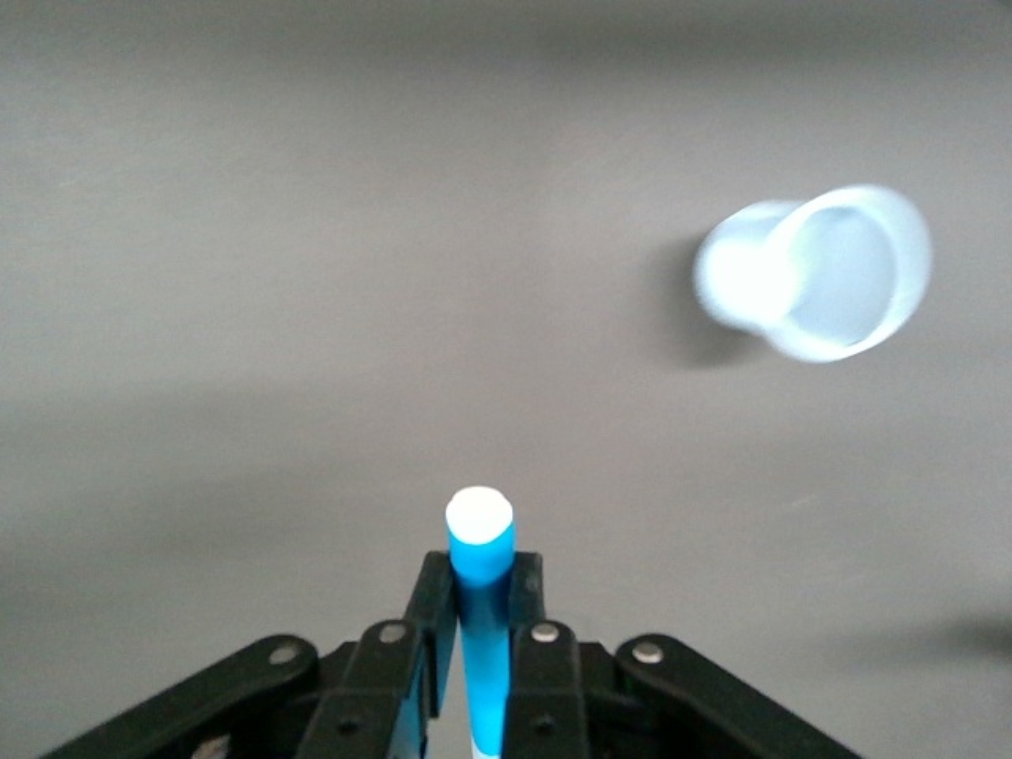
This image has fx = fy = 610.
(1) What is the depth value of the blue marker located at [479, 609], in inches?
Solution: Its depth is about 6.0 inches.
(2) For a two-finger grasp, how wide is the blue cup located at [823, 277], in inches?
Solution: Around 3.5 inches across.
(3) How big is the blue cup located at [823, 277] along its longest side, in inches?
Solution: I'd say 6.9 inches.
